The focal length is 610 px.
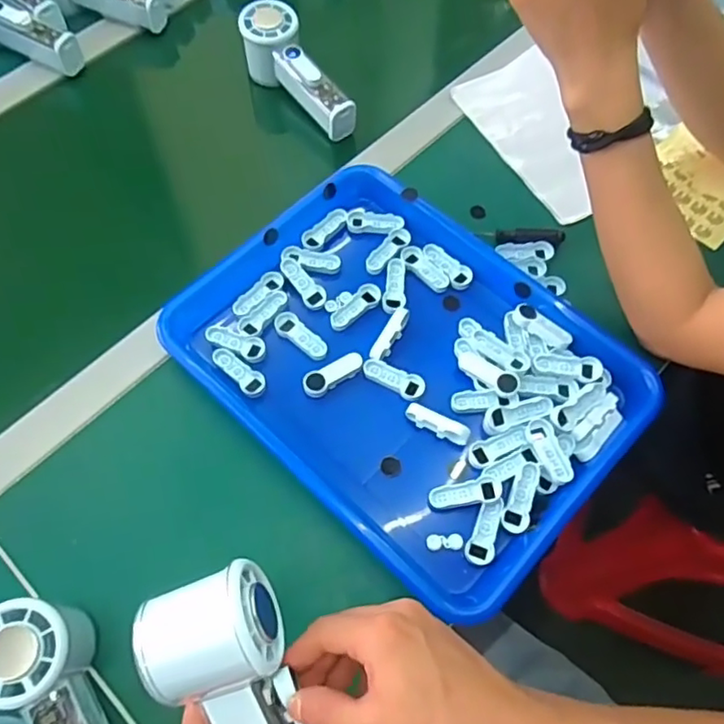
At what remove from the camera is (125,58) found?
66.3cm

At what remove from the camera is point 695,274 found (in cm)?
43.4

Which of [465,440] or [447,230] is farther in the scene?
[447,230]

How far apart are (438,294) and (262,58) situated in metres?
0.304

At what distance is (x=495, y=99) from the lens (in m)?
0.606

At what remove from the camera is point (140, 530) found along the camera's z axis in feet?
1.459

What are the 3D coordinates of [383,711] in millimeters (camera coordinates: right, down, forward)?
(10, 162, 277)

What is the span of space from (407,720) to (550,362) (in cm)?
29.2

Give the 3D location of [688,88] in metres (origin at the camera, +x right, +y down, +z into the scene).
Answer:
(0.263, -0.220, 0.497)

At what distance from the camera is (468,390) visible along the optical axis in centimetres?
47.3

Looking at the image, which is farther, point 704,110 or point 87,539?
point 704,110

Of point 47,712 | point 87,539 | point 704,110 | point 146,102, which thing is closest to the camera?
point 47,712

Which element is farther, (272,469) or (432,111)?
(432,111)

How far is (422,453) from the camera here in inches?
18.12

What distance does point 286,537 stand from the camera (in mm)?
461

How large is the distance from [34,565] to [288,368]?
23.1 cm

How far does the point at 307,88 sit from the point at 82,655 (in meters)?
0.510

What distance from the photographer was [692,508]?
2.239 ft

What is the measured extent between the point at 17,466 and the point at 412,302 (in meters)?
0.333

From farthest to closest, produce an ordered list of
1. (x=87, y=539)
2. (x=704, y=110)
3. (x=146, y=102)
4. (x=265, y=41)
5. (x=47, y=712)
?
1. (x=146, y=102)
2. (x=265, y=41)
3. (x=704, y=110)
4. (x=87, y=539)
5. (x=47, y=712)

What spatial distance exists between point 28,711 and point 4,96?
0.570 metres

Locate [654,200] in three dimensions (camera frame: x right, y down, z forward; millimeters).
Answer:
(203, -112, 427)

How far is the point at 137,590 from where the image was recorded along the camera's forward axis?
0.425 meters
